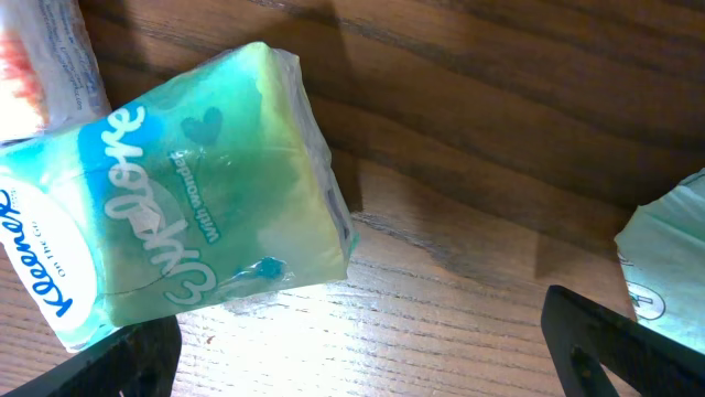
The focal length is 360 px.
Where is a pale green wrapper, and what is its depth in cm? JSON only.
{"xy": [666, 254], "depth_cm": 7.5}
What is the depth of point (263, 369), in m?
0.116
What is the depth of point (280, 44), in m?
0.090
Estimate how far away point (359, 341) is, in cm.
11.2
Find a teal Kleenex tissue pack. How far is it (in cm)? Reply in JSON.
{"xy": [188, 221], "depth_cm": 6.8}
